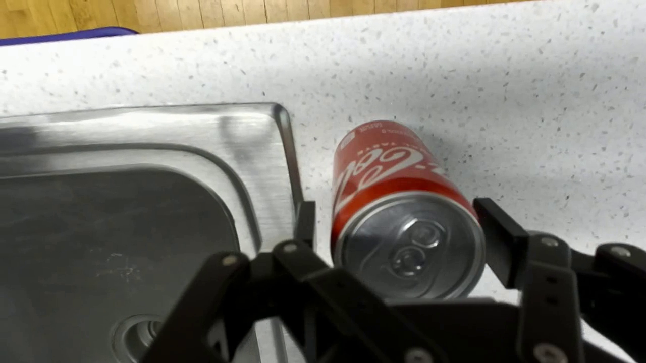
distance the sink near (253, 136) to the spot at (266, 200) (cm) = 4.4
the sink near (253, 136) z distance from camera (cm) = 22.0
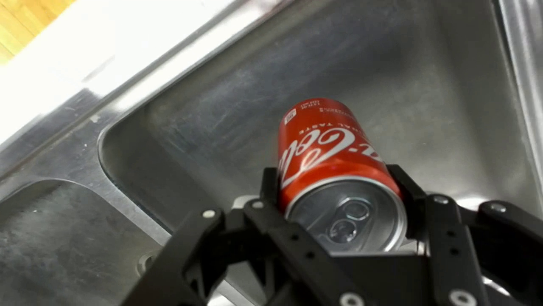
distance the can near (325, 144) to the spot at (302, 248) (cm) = 6.9
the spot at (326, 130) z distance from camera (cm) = 15.8
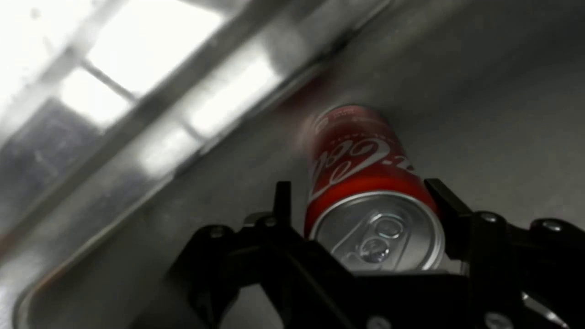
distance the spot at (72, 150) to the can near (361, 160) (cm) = 10.6
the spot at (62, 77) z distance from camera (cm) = 8.5
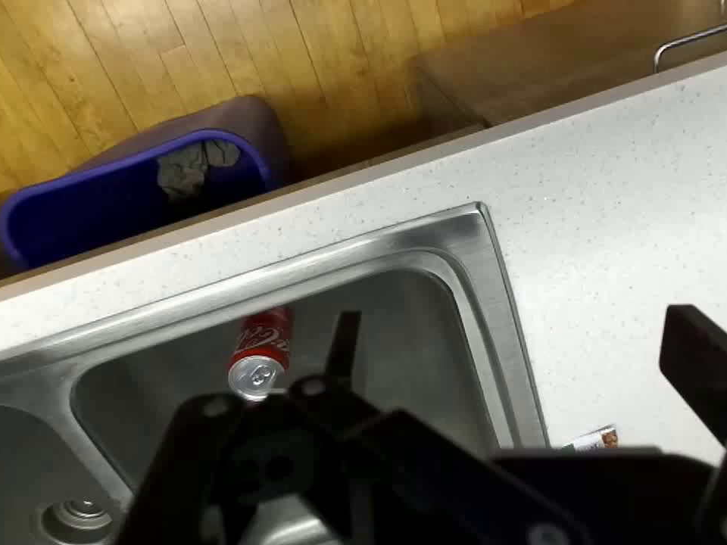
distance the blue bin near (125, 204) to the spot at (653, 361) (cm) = 91.3
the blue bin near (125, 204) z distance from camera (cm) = 104.8
